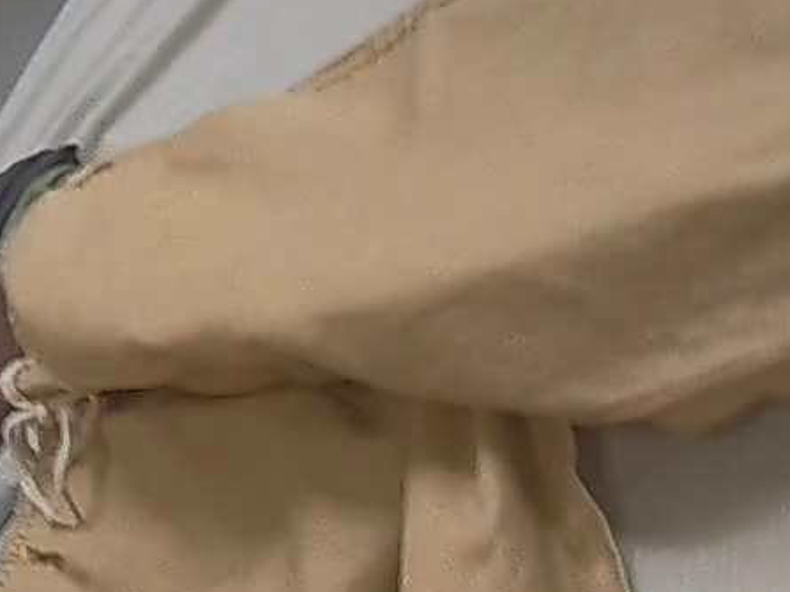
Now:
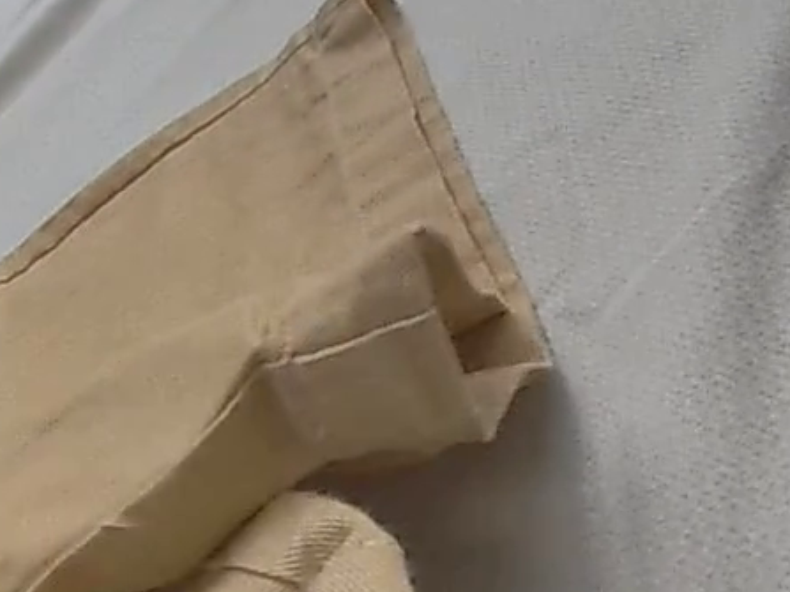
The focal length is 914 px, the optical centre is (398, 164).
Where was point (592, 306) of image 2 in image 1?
out of view
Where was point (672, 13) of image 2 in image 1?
out of view
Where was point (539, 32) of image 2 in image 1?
out of view
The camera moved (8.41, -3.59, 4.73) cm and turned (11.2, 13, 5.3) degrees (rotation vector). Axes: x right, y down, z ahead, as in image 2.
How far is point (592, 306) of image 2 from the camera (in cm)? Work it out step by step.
Same point in image 1: out of view, so can't triangulate
Estimated depth ≈ 16.2 cm
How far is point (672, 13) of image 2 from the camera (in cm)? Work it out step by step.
Same point in image 1: out of view, so can't triangulate
Estimated depth ≈ 19.7 cm
